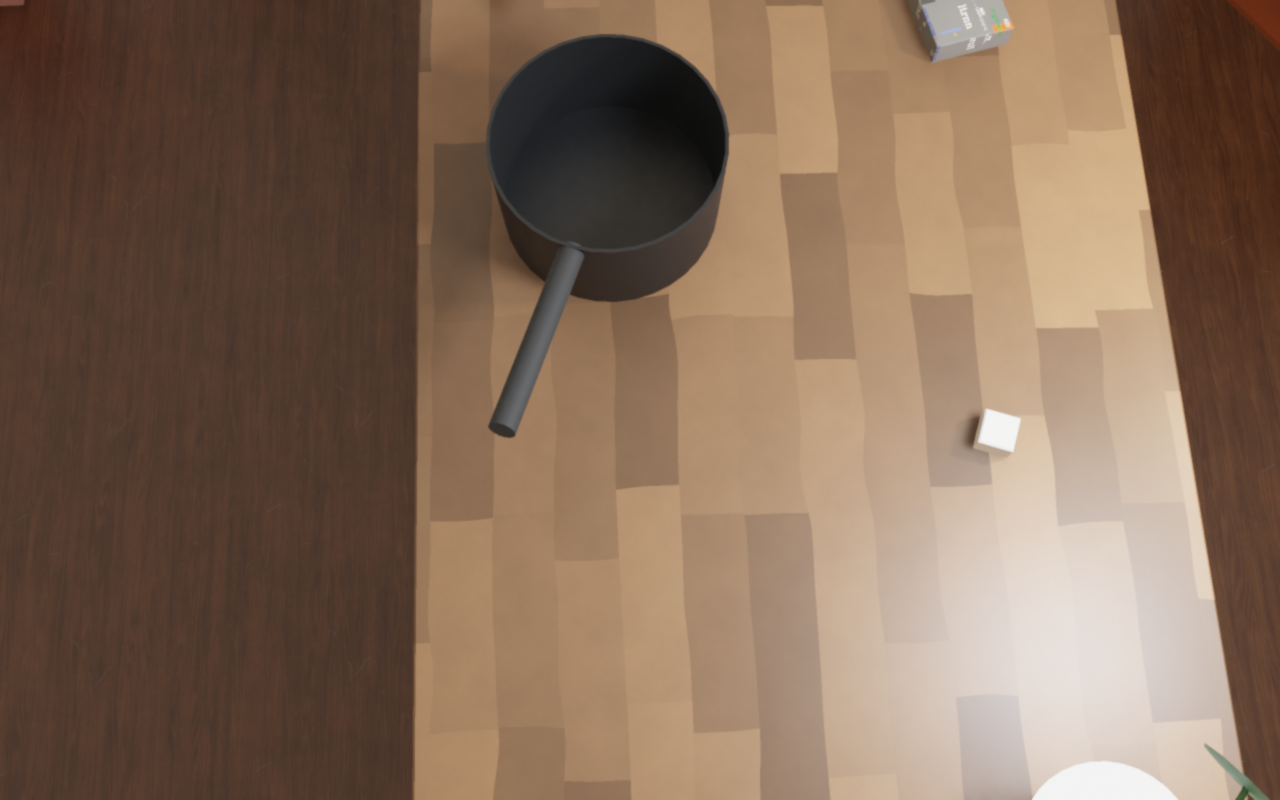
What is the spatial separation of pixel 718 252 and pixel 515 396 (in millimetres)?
280

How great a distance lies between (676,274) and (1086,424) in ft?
1.226

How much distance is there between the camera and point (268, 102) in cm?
230.5

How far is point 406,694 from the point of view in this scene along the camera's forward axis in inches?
79.28

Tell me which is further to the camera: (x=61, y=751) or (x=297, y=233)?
(x=297, y=233)

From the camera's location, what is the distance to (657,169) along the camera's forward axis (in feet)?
4.103

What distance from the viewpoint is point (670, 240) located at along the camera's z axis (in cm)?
111.9

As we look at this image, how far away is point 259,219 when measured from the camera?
224.1 centimetres

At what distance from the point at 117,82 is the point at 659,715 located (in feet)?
5.551

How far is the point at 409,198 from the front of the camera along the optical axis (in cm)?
225.2

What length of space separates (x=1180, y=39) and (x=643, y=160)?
1.469 meters

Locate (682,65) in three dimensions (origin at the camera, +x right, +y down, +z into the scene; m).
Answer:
(0.036, -0.281, 1.164)

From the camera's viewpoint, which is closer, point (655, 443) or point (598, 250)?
point (598, 250)

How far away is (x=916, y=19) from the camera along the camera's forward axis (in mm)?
1295

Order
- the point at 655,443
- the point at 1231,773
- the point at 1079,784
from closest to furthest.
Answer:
the point at 1231,773 < the point at 1079,784 < the point at 655,443

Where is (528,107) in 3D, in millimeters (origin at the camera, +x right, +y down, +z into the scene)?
(-97, -256, 1210)

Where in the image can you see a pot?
(602, 180)

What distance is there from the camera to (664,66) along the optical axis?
118.4 cm
